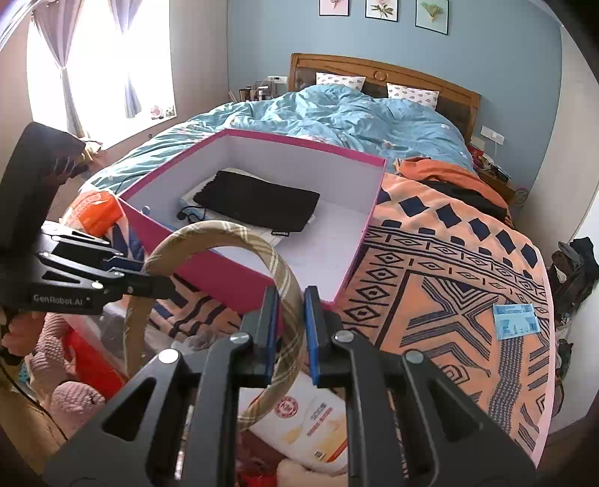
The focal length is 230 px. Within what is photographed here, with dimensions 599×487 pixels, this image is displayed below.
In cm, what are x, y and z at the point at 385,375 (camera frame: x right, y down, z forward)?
(3.2, 4.7, 6.2)

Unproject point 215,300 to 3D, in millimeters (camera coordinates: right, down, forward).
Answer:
(-87, 76, 253)

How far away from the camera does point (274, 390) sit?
104mm

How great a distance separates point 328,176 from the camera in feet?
1.122

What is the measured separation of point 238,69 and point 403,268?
111.76 inches

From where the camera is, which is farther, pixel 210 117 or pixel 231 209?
pixel 210 117

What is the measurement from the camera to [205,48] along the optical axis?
1.784m

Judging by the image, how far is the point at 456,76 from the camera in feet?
3.685

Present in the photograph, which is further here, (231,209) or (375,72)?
(375,72)

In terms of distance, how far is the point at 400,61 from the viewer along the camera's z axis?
133.9 cm

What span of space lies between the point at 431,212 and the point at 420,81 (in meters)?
1.700

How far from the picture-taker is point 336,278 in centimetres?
27.3

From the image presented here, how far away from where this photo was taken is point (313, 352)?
0.241ft

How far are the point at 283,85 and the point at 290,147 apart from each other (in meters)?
2.222

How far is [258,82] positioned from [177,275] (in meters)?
2.549

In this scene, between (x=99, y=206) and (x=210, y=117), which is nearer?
(x=99, y=206)

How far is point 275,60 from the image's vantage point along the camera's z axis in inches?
74.79

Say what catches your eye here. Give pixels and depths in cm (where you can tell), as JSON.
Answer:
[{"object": "orange patterned blanket", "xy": [449, 270], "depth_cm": 27.3}, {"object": "small blue card", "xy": [515, 320]}, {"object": "pink box", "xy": [240, 289], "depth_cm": 19.0}, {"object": "headband", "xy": [210, 232], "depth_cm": 14.3}]
